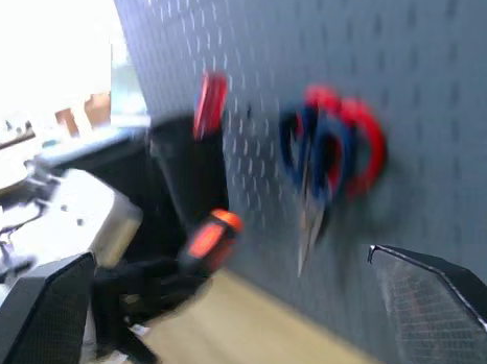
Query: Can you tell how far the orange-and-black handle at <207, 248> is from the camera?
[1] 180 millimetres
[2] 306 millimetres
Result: 2
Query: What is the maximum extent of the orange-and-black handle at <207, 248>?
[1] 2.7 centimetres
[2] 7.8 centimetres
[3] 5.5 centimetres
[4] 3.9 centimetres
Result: 3
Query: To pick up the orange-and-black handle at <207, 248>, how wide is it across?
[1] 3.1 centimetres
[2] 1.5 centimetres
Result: 1
